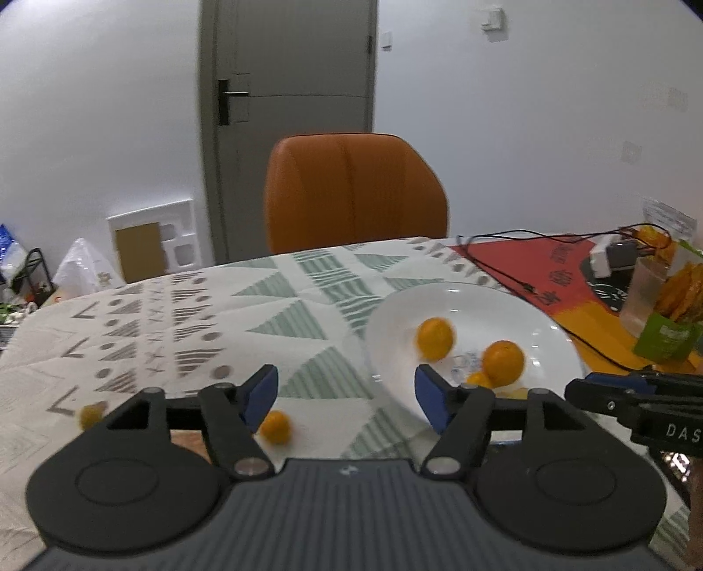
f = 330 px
Measured from the camera, the spot at pixel 361,215 is 79 centimeters away.
In this image, the depth of the desk @ 145,316 is roughly 34 centimeters.
Looking at the spot at pixel 155,267 and the spot at pixel 213,80, the camera sits closer to the spot at pixel 213,80.
